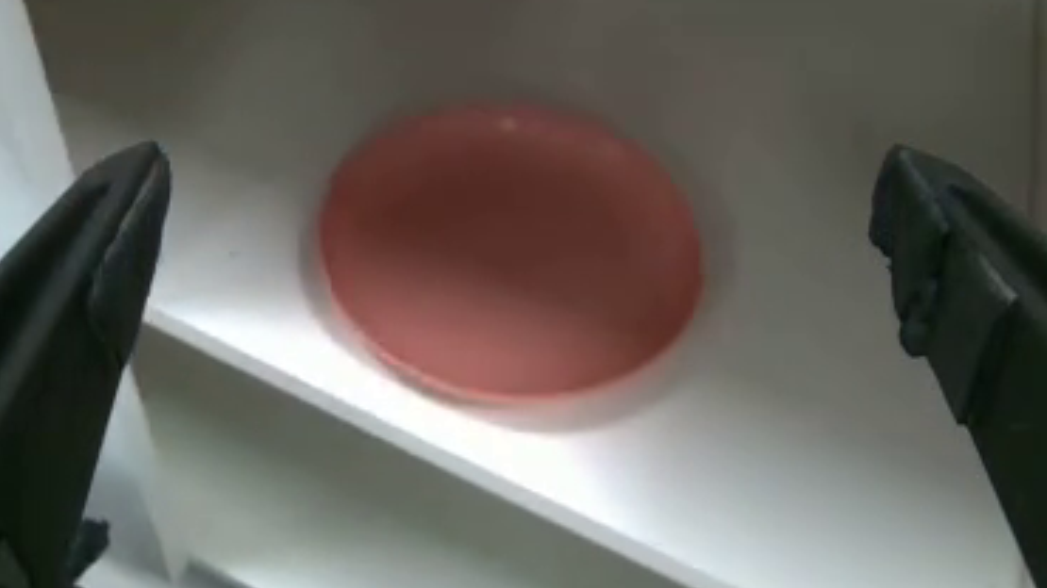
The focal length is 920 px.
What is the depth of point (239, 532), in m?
0.570
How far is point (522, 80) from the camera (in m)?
0.436
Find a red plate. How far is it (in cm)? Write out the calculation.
Position in the image: (507, 238)
Edges: (321, 254), (700, 254)
Span in pixels = 700 − 321 = 379 px
Actual span ≈ 15.0 cm
Depth = focal length × actual span ÷ span in pixels = 920 × 15.0 ÷ 379 = 36.4 cm
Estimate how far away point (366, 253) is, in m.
0.363
